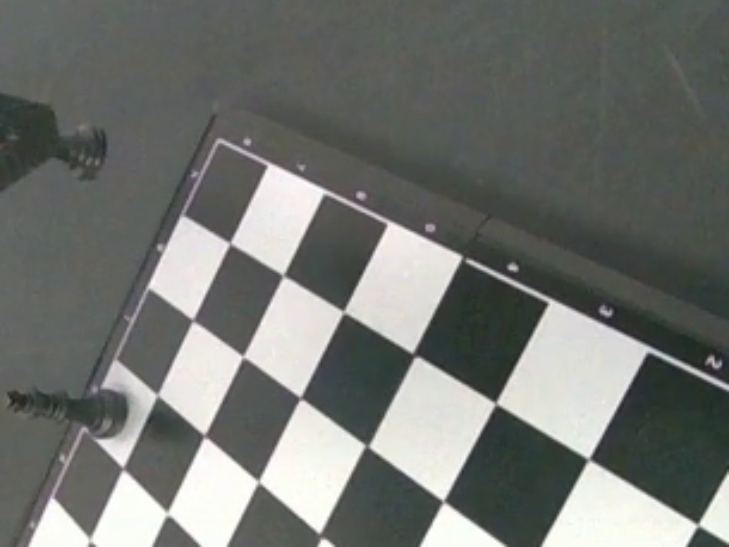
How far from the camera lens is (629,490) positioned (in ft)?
0.758

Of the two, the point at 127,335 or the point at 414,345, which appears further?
the point at 127,335

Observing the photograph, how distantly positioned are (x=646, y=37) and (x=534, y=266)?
0.077 m

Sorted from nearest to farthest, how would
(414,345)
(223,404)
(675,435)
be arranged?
(675,435), (414,345), (223,404)

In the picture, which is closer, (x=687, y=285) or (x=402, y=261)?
(x=687, y=285)

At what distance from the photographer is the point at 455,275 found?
0.279 meters

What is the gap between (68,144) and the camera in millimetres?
285

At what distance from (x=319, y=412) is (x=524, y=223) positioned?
0.087 metres

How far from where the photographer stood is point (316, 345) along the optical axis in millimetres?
304

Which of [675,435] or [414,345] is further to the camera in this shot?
[414,345]

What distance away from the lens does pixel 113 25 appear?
455 millimetres

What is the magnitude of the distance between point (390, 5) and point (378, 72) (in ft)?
0.086

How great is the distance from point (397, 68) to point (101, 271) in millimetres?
165

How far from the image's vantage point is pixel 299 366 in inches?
12.05

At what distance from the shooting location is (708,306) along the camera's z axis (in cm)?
24.8

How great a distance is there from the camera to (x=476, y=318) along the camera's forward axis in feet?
0.888

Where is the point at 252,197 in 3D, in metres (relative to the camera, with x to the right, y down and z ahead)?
(-0.041, -0.027, 0.341)

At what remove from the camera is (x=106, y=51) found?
45.4 cm

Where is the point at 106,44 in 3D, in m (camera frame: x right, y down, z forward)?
(-0.125, -0.111, 0.456)

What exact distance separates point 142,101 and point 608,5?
0.721 ft

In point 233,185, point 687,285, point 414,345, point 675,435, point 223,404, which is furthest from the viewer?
point 233,185

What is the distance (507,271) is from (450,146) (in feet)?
0.201

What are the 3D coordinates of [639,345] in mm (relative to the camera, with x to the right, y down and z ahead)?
(70, 18, 240)
